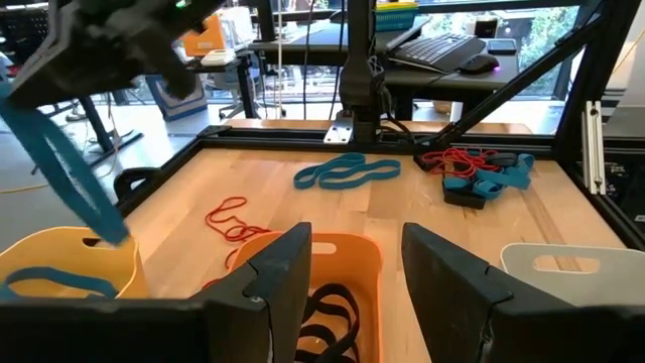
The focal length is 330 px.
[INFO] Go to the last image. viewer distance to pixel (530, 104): 2997 mm.
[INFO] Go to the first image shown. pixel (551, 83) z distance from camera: 3040 mm.
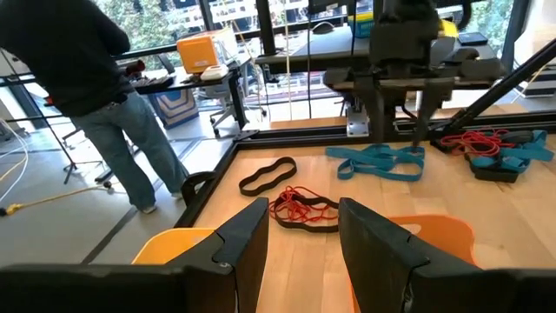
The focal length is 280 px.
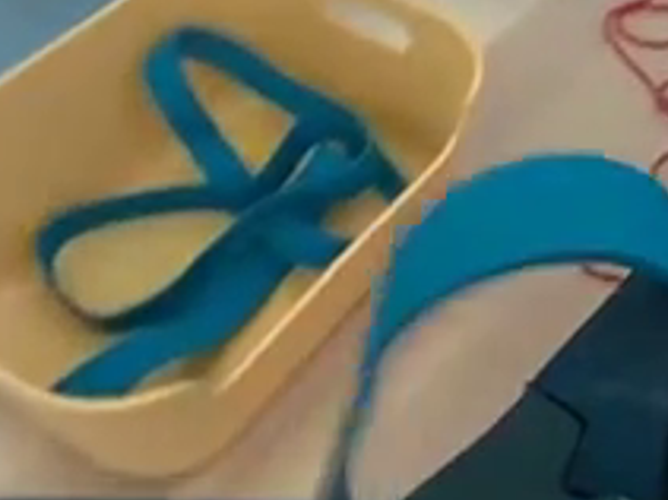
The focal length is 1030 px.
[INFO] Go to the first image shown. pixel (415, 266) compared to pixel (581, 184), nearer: Pixel (415, 266).
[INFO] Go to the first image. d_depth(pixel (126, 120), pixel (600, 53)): 2875 mm.
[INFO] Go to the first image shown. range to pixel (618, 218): 445 mm.
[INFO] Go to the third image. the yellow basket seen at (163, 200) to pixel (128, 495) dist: 122 mm.
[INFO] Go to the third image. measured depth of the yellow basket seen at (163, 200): 447 mm.
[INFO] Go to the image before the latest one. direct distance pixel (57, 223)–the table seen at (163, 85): 1319 mm.
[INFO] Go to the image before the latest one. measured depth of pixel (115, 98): 1453 mm.
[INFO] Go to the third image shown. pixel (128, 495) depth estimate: 382 mm.
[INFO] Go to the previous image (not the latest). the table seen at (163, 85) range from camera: 1987 mm.
